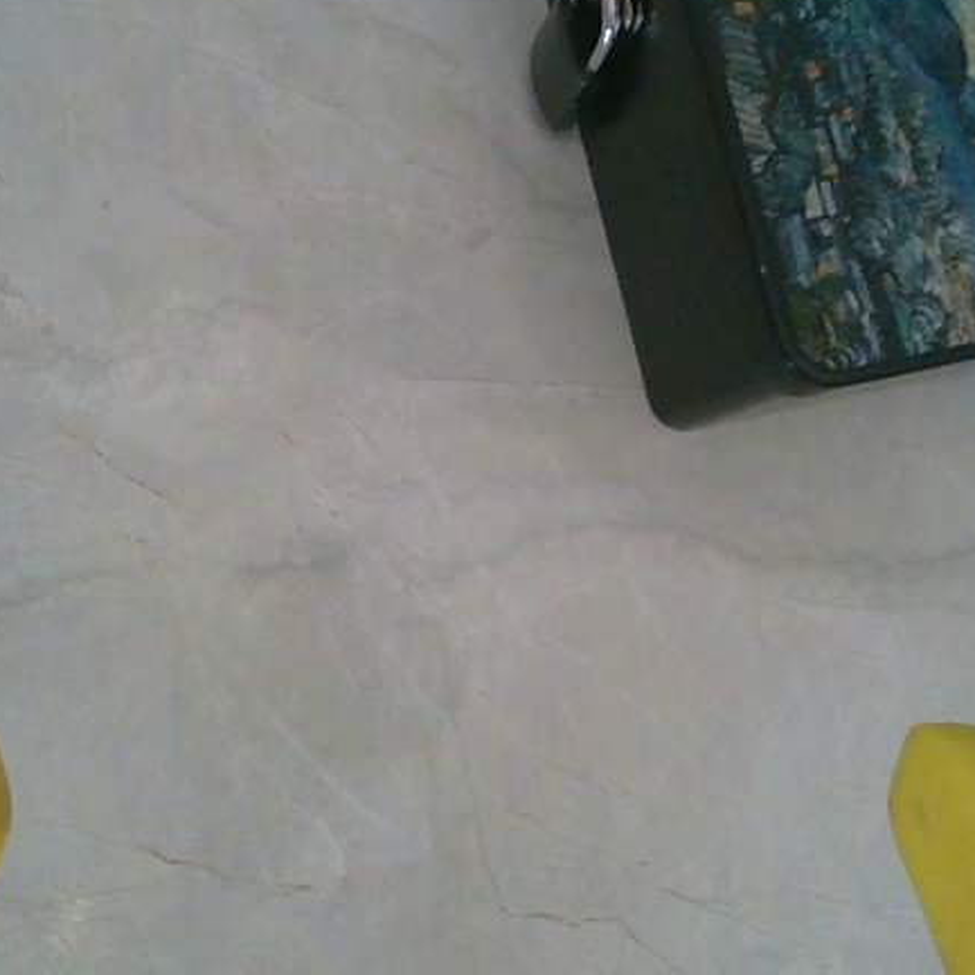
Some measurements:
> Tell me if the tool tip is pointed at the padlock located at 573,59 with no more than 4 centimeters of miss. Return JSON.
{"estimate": false}
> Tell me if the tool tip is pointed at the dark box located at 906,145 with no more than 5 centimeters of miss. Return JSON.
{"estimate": false}
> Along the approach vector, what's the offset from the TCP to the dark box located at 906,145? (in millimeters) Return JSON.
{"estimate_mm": 157}
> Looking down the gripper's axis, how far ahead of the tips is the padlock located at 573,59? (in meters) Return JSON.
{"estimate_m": 0.216}
